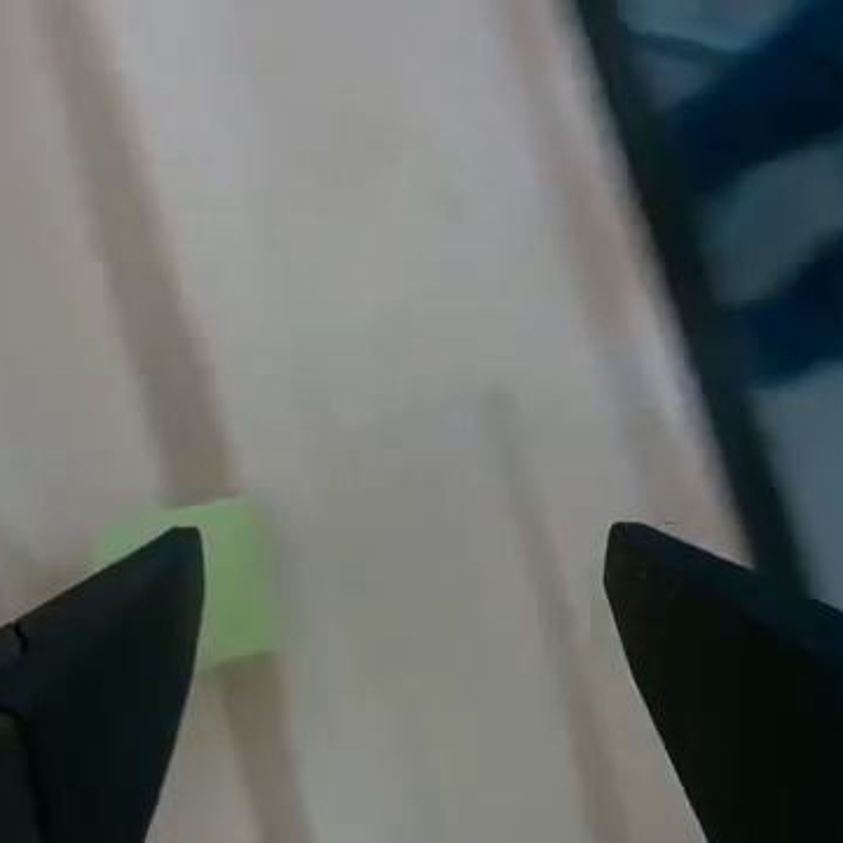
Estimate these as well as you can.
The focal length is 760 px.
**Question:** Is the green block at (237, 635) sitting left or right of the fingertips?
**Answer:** left

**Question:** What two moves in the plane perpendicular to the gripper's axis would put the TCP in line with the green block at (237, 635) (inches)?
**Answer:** left 1.1; down 1.3

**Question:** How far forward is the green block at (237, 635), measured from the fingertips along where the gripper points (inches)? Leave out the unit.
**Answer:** 1.1

